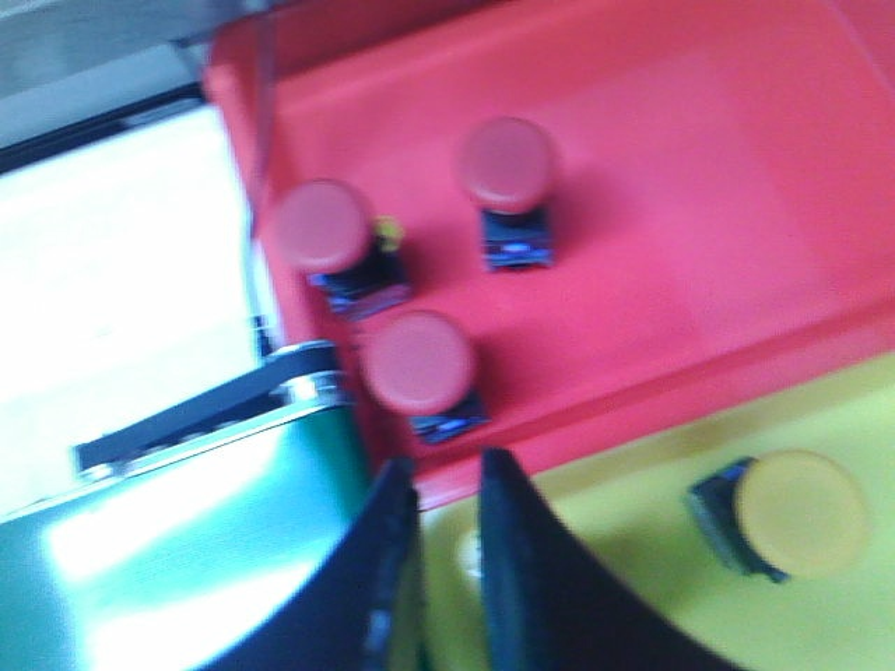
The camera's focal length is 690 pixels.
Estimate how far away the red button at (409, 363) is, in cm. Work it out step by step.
Physical span ≈ 3.9 cm
Endpoints: (362, 363), (474, 363)
Span in pixels = 474 − 362 = 112 px
Depth = focal length × physical span / span in pixels = 690 × 3.9 / 112 = 24.0 cm
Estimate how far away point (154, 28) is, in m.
0.305
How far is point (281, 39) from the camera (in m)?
0.346
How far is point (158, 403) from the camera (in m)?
0.329
